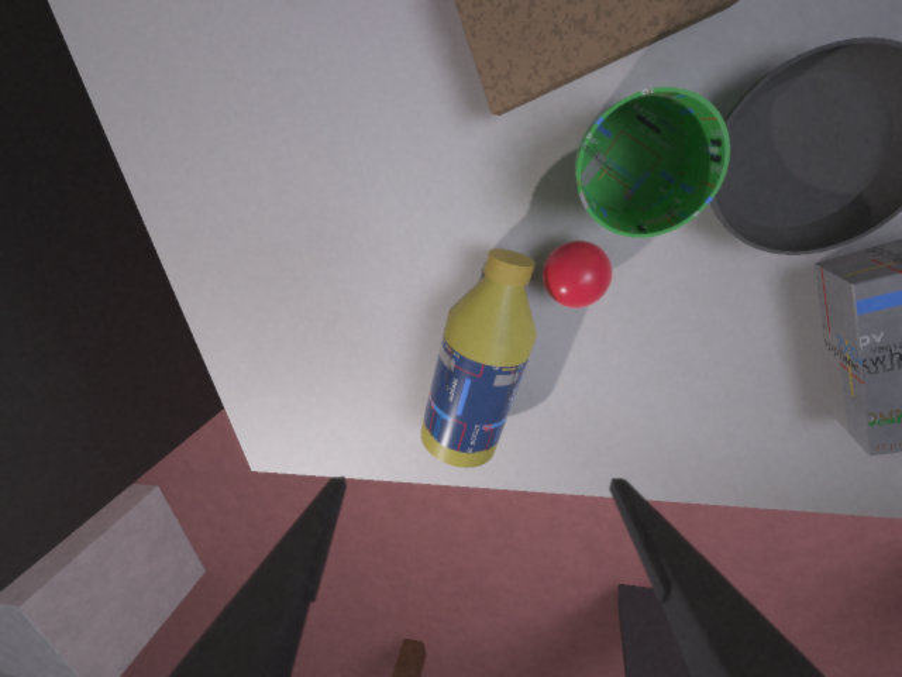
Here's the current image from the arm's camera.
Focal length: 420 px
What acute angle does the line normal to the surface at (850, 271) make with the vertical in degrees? 90°.
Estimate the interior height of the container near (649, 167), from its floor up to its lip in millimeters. 66 mm.
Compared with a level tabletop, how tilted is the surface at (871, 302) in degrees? 0°.
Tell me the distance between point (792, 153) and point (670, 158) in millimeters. 60 mm.
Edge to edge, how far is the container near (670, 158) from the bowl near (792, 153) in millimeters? 5 mm.
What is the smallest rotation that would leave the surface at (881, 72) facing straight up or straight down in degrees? 52°.
